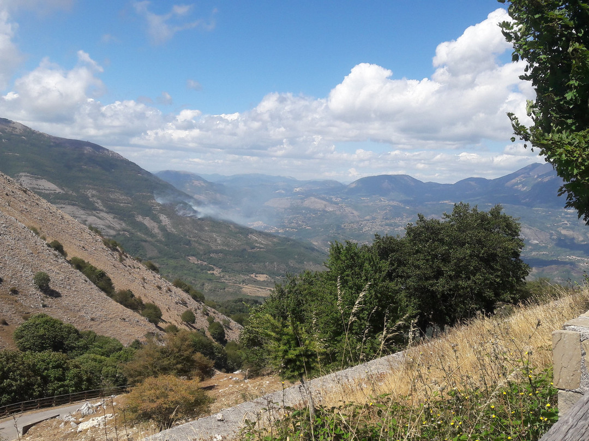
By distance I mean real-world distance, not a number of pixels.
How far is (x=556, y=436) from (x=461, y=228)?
22168 mm

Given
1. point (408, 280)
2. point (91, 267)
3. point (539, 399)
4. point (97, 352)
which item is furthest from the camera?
point (91, 267)

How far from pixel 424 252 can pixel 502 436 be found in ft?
62.7

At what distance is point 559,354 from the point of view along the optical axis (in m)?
2.62

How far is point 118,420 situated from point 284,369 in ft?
30.7

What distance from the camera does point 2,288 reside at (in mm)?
39344

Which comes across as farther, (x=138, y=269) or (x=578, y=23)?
(x=138, y=269)

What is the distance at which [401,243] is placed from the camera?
22906 millimetres

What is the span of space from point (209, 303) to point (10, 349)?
148ft

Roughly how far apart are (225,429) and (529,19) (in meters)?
9.04

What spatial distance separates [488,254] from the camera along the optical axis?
19141 mm

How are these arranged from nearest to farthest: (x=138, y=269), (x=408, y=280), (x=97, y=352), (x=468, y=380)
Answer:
(x=468, y=380) < (x=408, y=280) < (x=97, y=352) < (x=138, y=269)

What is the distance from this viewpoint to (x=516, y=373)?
157 inches

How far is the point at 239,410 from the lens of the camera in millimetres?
5879

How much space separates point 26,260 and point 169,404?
1722 inches

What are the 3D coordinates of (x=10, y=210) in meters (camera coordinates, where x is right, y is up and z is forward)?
(-44.39, 1.49, 52.09)

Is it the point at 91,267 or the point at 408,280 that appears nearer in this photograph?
the point at 408,280

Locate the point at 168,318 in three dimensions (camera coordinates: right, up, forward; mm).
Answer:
(-20471, -15941, 54250)

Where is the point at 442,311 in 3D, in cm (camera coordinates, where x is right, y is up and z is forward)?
(924, -567, 2080)

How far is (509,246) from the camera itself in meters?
18.9

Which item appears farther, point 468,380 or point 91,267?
point 91,267

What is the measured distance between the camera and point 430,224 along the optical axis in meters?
23.5

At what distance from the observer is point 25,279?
42469 mm
